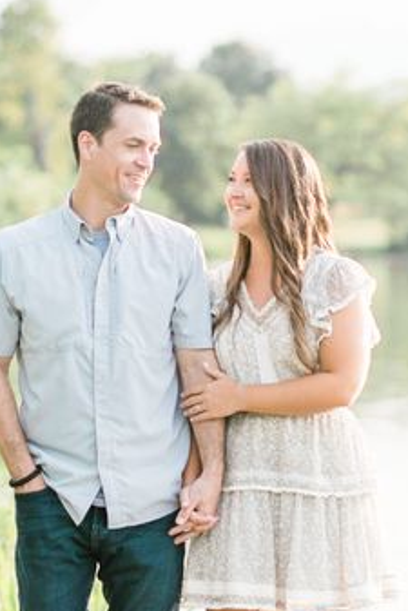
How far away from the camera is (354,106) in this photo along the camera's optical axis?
61873mm

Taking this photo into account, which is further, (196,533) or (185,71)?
(185,71)

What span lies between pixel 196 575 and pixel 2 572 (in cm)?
433

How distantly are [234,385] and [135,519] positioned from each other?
367 millimetres

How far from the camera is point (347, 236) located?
190 ft

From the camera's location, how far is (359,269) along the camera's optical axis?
15.0ft

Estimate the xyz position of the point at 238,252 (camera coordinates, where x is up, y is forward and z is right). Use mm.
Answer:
(119, 4675, 78)

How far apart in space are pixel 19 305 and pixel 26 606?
0.67 meters

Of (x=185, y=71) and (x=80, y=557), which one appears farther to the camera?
(x=185, y=71)

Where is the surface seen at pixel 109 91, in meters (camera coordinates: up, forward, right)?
(0.46, 4.49, -0.20)

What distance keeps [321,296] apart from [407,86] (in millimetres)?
59433

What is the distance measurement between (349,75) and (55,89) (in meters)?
11.2

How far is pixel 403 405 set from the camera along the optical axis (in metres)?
22.3

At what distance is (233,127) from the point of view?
63.9 meters

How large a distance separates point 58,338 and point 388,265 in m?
51.7

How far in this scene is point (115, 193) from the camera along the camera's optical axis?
4494mm

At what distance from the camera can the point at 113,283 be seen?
178 inches

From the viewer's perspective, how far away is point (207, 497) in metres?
4.51

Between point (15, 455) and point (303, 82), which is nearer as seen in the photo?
point (15, 455)

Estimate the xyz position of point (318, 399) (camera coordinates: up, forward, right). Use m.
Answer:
(-0.21, 4.53, 0.25)

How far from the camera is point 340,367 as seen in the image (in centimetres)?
454
